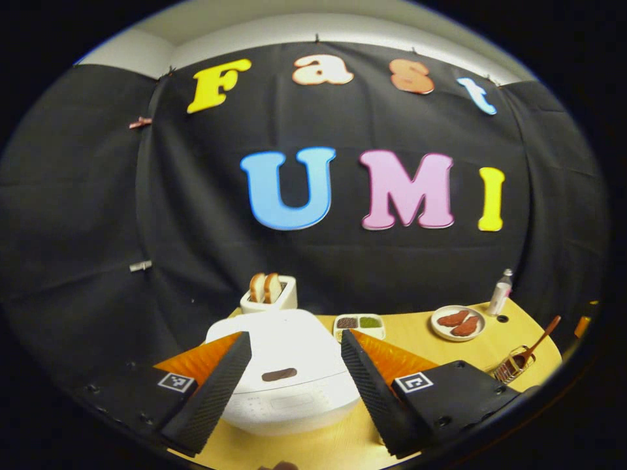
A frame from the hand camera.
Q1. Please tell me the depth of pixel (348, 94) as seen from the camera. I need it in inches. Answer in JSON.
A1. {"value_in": 23.6}

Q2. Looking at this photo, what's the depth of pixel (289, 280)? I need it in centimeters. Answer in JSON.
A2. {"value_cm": 64.8}

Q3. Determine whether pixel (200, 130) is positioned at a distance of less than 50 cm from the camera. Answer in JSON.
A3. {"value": false}

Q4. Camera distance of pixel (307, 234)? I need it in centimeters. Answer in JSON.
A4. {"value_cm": 70.0}

